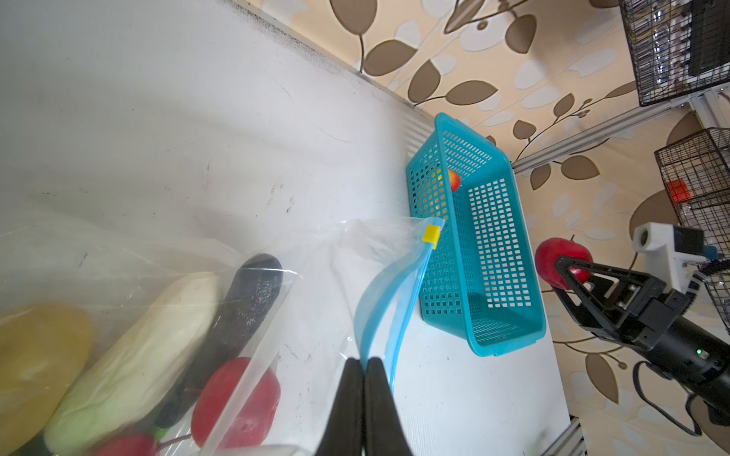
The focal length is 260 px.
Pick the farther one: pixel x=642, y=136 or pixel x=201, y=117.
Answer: Pixel x=642, y=136 is the farther one.
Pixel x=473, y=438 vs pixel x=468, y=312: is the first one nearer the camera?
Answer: No.
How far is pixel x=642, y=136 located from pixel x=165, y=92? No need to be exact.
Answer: About 105 cm, straight-line.
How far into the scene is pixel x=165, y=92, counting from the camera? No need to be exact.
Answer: About 27 cm.
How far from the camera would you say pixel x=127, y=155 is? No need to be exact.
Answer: Depth: 24 cm.
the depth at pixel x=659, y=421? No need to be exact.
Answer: Pixel x=659, y=421 sits about 60 cm away.
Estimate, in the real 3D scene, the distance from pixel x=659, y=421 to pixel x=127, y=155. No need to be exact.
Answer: Roughly 111 cm in a straight line.
